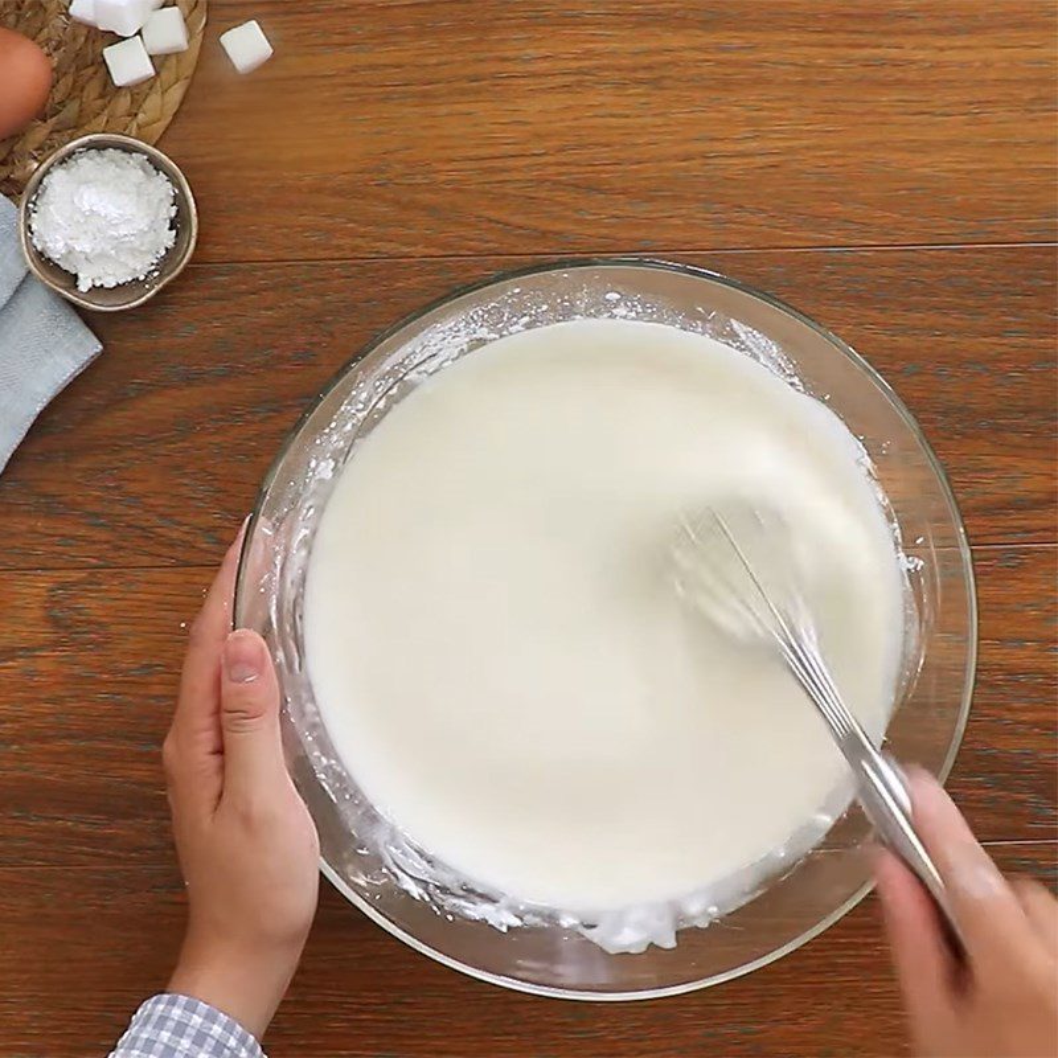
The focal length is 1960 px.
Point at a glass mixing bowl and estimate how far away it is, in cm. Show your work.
Position in the image: (747, 333)
Edge pixels: (599, 259), (631, 995)
Span in pixels = sqrt((631 - 599)^2 + (995 - 259)^2) = 737 px
Real span: about 26.6 cm
Depth = focal length * real span / span in pixels = 1960 * 26.6 / 737 = 70.7 cm
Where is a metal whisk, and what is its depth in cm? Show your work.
Position in the image: (783, 623)
Edge pixels: (700, 512), (958, 936)
Span in pixels = sqrt((958 - 700)^2 + (936 - 512)^2) = 496 px
Real span: about 17.6 cm
Depth = focal length * real span / span in pixels = 1960 * 17.6 / 496 = 69.5 cm
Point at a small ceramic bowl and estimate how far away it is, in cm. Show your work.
Position in the image: (132, 286)
Edge pixels: (54, 290), (176, 165)
Span in pixels = sqrt((176 - 54)^2 + (290 - 165)^2) = 175 px
Real span: about 6.5 cm
Depth = focal length * real span / span in pixels = 1960 * 6.5 / 175 = 72.8 cm
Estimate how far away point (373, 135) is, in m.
0.749
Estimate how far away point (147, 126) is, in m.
0.745
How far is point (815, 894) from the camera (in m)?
0.698
